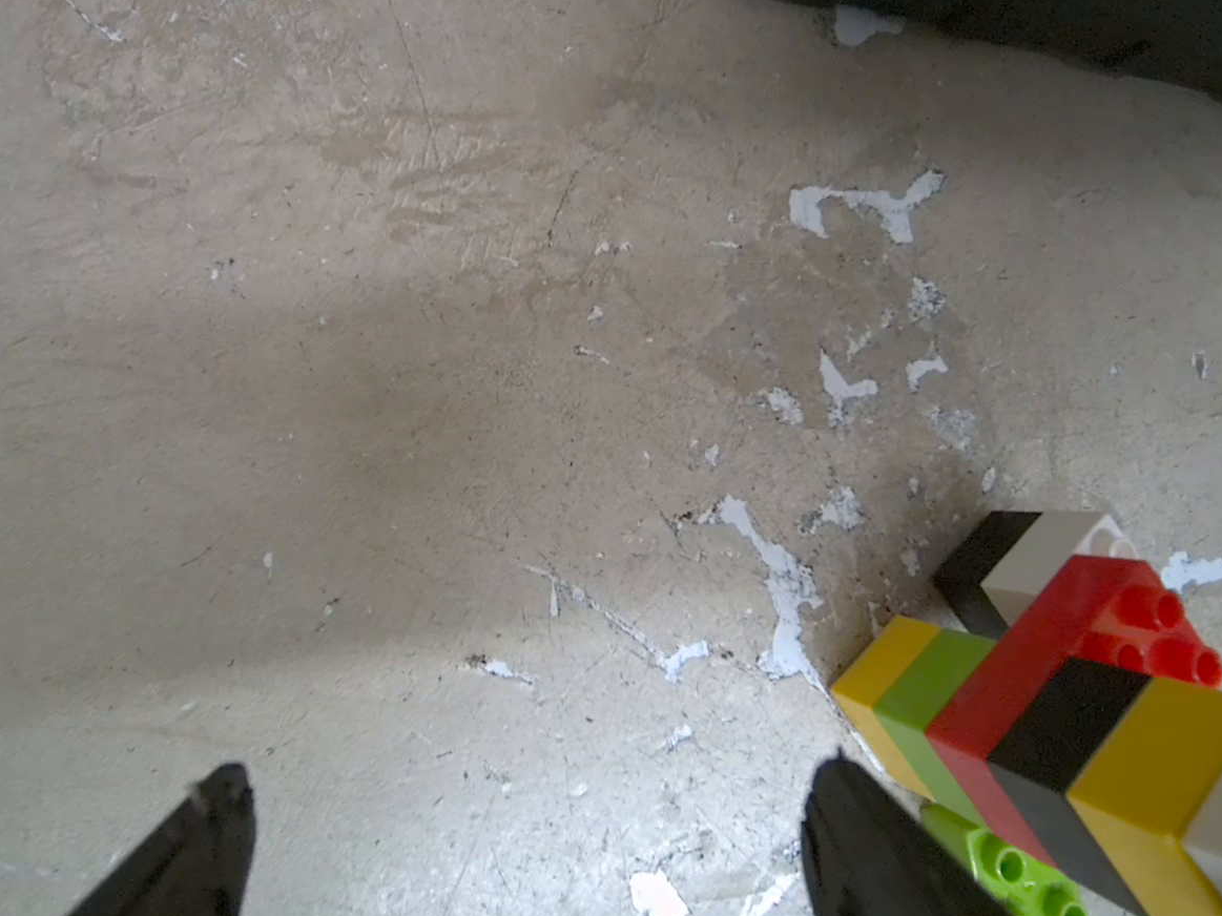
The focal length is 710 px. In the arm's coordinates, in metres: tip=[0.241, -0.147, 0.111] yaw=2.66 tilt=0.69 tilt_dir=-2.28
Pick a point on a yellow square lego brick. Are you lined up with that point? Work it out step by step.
Yellow square lego brick: pixel (1138, 791)
Where the gripper would land if lowered vertically: (479, 678)
Error right in the image ~ 0.110 m
Error up in the image ~ -0.008 m
Image right, in the arm's axes = (cos(yaw), sin(yaw)) = (cos(2.66), sin(2.66)) = (-0.886, 0.463)
Image up, in the arm's axes = (-sin(yaw), cos(yaw)) = (-0.463, -0.886)
Move = error right * image right + error up * image up = 0.110 * (-0.886, 0.463) + (-0.008) * (-0.463, -0.886) = (-0.094, 0.058) m
Target = tip + move = (0.241, -0.147) + (-0.094, 0.058) = (0.147, -0.089) m
Distance to move = sqrt((-0.094)**2 + 0.058**2) = 0.110 m
Lined up (within 0.02 m)? 0.110 >= 0.02, so no
